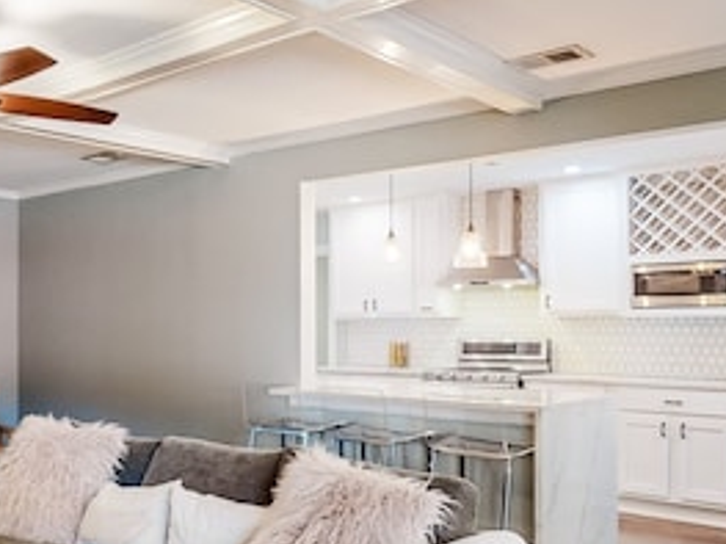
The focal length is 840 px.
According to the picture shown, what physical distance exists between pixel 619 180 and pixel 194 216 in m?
3.31

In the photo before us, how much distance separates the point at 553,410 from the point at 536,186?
336 cm

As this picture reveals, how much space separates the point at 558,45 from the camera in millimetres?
3864

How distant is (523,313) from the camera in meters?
7.56

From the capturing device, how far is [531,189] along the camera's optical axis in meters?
7.43

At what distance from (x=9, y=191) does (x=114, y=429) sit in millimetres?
4098

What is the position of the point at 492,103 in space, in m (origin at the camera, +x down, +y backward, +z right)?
(-0.81, -4.37, 0.59)

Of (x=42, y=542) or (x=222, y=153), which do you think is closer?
(x=42, y=542)

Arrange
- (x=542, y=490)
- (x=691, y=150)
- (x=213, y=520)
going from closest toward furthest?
(x=213, y=520) → (x=542, y=490) → (x=691, y=150)

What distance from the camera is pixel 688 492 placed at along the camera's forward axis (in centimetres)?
641

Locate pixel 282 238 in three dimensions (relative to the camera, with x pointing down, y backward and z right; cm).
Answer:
(-21, -545, -54)

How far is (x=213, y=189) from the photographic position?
5801 mm

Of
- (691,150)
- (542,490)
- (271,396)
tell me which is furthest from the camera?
(691,150)

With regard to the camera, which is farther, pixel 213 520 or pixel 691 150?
pixel 691 150

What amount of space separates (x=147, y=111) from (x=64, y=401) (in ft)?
10.1

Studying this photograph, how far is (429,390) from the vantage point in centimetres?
498

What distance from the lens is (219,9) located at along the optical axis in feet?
10.6

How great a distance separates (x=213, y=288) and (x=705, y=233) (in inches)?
141

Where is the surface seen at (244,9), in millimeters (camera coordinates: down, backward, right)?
(-986, -3211, -464)

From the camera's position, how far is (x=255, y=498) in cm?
302

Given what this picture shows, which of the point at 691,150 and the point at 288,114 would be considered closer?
the point at 288,114

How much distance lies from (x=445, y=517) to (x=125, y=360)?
4153 mm

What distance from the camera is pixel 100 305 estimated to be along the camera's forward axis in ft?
21.0
